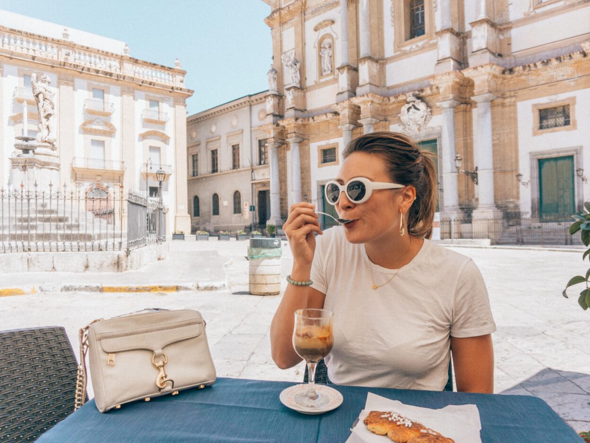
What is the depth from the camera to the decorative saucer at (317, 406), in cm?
124.7
